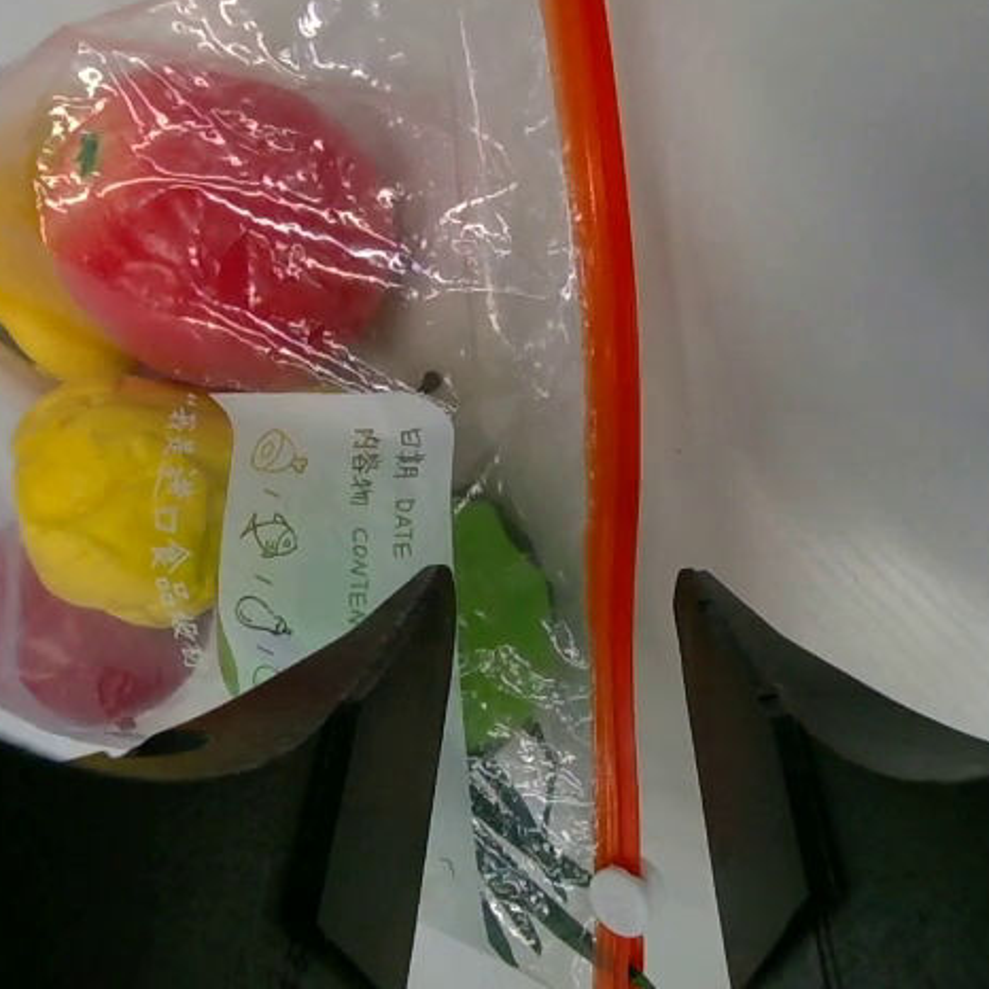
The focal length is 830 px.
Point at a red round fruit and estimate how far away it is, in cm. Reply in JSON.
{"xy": [219, 219], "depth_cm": 18.9}
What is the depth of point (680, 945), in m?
0.24
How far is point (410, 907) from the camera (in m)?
0.11
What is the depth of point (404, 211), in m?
0.23
